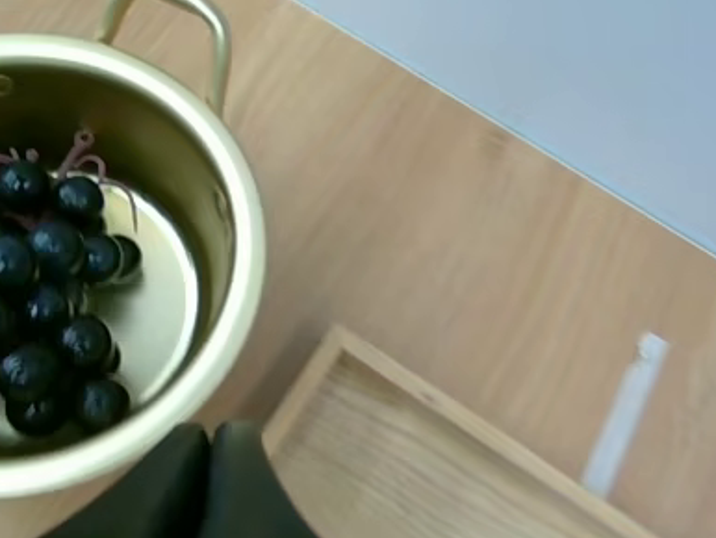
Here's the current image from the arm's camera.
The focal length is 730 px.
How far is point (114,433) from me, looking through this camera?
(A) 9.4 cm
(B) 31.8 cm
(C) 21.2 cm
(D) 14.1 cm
C

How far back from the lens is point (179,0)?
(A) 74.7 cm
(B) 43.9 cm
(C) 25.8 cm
C

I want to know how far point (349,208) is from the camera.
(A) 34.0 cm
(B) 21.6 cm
A

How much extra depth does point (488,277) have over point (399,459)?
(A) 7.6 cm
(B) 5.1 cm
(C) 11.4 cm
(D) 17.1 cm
B

